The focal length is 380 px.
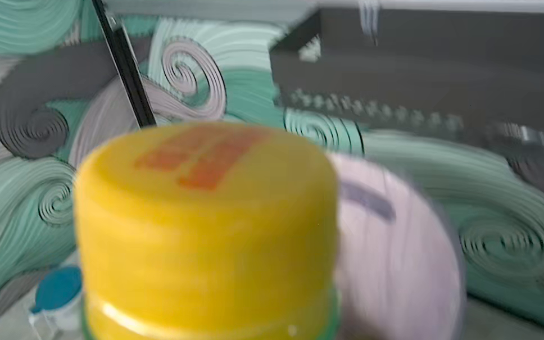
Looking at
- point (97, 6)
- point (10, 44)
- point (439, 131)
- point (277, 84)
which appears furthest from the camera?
point (97, 6)

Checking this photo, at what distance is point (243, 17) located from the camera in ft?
1.887

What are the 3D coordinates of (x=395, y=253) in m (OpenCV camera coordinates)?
(0.118, 0.078, 0.396)

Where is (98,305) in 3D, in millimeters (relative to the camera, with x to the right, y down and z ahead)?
(-32, 23, 65)

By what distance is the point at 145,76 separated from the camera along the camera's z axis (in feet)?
2.694

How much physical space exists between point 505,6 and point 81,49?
0.690m

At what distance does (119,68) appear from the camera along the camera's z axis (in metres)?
0.811

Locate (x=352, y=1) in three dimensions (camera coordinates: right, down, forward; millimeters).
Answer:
(86, -177, 458)

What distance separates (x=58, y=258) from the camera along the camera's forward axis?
78.9 centimetres

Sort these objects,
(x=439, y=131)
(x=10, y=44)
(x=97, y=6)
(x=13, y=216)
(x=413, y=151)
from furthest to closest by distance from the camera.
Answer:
1. (x=97, y=6)
2. (x=13, y=216)
3. (x=10, y=44)
4. (x=413, y=151)
5. (x=439, y=131)

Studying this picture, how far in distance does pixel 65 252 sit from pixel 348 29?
2.382 feet

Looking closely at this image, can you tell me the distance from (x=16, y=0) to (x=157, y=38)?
0.828 ft

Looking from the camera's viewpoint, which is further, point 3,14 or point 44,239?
point 44,239

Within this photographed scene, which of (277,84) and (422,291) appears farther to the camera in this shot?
(277,84)

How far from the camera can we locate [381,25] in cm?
44.8

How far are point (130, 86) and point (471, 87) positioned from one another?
2.332 feet

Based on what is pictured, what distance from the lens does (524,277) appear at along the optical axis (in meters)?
0.579

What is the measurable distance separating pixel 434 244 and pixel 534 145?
0.097m

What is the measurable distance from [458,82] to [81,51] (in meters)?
0.690

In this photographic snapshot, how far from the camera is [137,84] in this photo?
0.836 m

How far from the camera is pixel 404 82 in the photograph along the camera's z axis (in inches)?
13.27

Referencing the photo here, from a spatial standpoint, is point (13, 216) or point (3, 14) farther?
point (13, 216)

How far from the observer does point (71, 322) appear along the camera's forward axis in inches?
23.33
